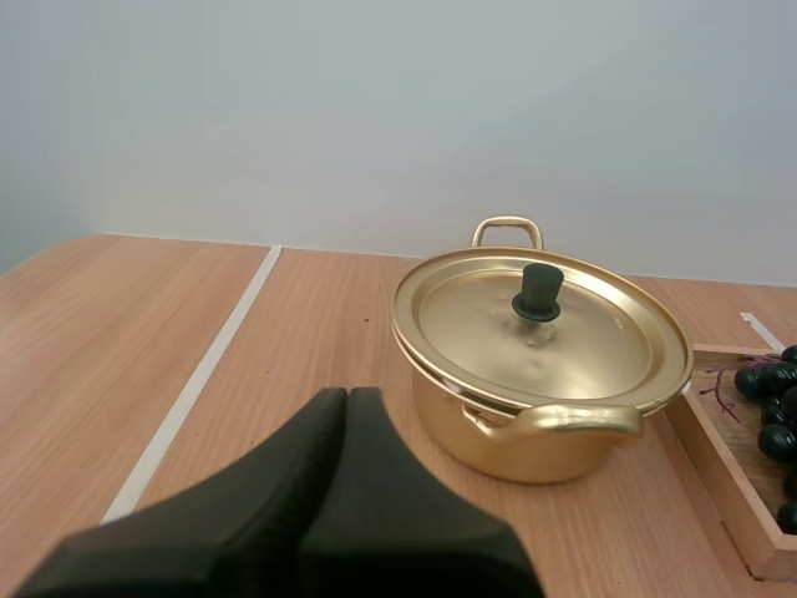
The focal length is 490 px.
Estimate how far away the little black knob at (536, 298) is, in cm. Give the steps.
Real size ≈ 3.3 cm
Opposite edges: (532, 320), (544, 264)
Size in pixels = √((544 - 532)² + (320 - 264)²) = 57 px
Distance = focal length · real size / size in pixels = 490 · 3.3 / 57 = 28.4 cm
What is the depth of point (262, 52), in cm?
40.6
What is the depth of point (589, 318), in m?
0.289
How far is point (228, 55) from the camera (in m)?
0.409
